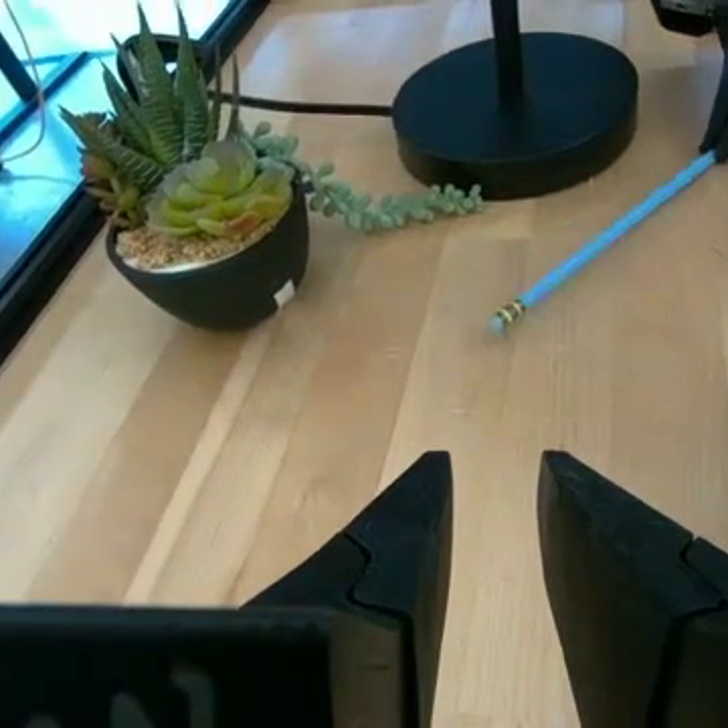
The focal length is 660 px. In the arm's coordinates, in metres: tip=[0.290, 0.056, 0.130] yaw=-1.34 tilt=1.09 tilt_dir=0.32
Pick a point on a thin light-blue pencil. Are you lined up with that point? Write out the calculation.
Thin light-blue pencil: at (609, 241)
Spot straight below the gripper: (524, 715)
Gap right in the image ≈ 0.068 m
Gap up in the image ≈ 0.222 m
Image right, in the arm's axes = (cos(yaw), sin(yaw)) = (cos(-1.34), sin(-1.34)) = (0.229, -0.973)
Image up, in the arm's axes = (-sin(yaw), cos(yaw)) = (0.973, 0.229)
Move = gap right × image right + gap up × image up = 0.068 × (0.229, -0.973) + 0.222 × (0.973, 0.229) = (0.232, -0.015) m
Target = tip + move = (0.290, 0.056) + (0.232, -0.015) = (0.522, 0.041) m
Distance to move = √(0.232² + (-0.015)²) = 0.232 m
Lined up (within 0.02 m)? 0.232 ≥ 0.02, so no
